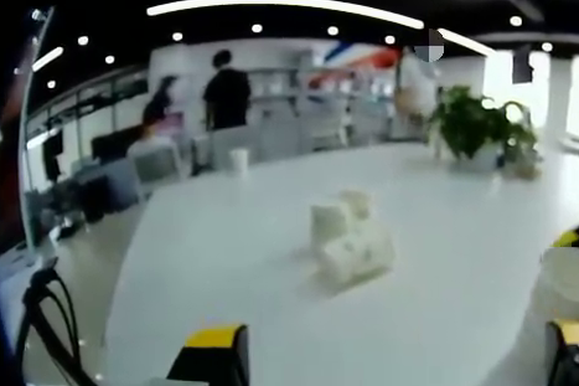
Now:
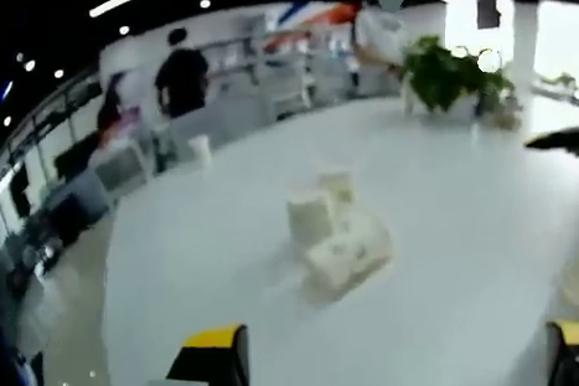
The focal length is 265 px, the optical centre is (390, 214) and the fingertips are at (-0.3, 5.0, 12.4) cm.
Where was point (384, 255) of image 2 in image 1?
[386, 265]
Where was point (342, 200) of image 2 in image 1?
[359, 217]
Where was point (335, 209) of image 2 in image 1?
[351, 219]
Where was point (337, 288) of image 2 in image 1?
[345, 283]
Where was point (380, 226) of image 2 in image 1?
[387, 235]
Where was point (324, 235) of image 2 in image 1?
[339, 234]
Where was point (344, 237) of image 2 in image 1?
[355, 238]
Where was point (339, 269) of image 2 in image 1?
[348, 265]
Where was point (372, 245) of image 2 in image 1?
[377, 251]
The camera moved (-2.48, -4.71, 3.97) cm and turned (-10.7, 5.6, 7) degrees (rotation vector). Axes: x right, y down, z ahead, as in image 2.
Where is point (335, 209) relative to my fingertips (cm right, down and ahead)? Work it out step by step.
Same point in image 1: (351, 219)
Lens distortion: small
With the camera's turn undone = (351, 219) rotated by (10.7, -5.6, -7) degrees = (321, 175)
Shift in y = 175 - 209 = -34 px
Pixels from centre = 175 - 214 = -39 px
Depth = (focal length · move down - pixels from centre · move ahead) / shift = (265 · (-4.71) - (-39) · 3.97) / (-34) = (-1248.15 - (-154.83)) / (-34) = -1093.32 / (-34) = 32.2 cm
Right of the camera ≈ -6.9 cm
Down from the camera ≈ -0.7 cm
Offset = (right, down, depth) - fingertips = (-6.9, -0.7, 32.2) - (-0.3, 5.0, 12.4) = (-6.6, -5.7, 19.8) cm
Between the fingers? no
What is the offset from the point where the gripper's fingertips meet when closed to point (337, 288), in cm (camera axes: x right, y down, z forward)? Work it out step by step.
Same point in image 1: (345, 283)
Lens distortion: small
With the camera's turn undone = (345, 283) rotated by (10.7, -5.6, -7) degrees = (325, 239)
Shift in y = 239 - 288 = -49 px
Pixels from centre = 239 - 214 = 25 px
Depth = (focal length · move down - pixels from centre · move ahead) / shift = (265 · (-4.71) - 25 · 3.97) / (-49) = (-1248.15 - 99.25) / (-49) = -1347.4 / (-49) = 27.5 cm
Right of the camera ≈ -5.7 cm
Down from the camera ≈ 8.0 cm
Offset = (right, down, depth) - fingertips = (-5.7, 8.0, 27.5) - (-0.3, 5.0, 12.4) = (-5.4, 3.0, 15.1) cm
Between the fingers? no
